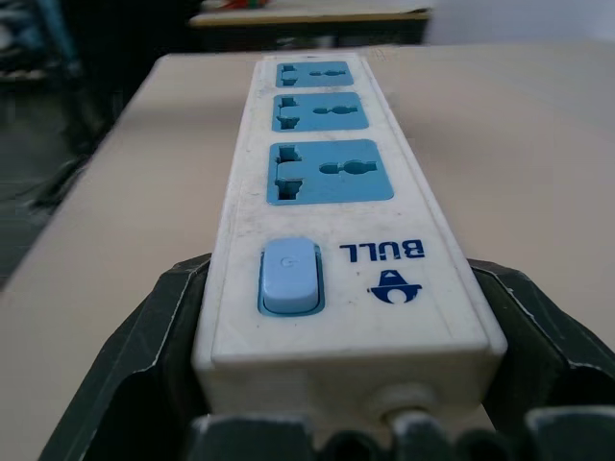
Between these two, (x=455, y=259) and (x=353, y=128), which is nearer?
(x=455, y=259)

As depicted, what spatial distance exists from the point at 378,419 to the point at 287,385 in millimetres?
19

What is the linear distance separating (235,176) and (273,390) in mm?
60

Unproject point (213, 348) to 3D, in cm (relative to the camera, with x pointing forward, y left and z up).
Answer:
(6.2, 1.5, -1.9)

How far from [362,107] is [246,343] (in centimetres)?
10.7

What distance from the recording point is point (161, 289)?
0.07 m

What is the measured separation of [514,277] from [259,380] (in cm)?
5.1

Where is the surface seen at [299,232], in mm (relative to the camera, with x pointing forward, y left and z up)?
(83, 1, -1)

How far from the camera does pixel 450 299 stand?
0.07m

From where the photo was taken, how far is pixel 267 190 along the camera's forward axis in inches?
3.84

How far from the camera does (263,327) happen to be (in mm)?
65

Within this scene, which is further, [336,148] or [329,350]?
[336,148]

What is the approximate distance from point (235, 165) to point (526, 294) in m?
0.08

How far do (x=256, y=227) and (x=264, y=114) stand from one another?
68 millimetres

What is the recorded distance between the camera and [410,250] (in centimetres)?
7.7

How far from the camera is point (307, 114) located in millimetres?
136

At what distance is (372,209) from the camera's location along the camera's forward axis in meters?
0.09

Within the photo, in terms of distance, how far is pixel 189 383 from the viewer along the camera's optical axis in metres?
0.06

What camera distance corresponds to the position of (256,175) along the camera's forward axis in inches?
4.12

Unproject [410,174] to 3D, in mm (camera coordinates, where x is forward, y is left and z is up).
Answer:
(103, -30, 15)
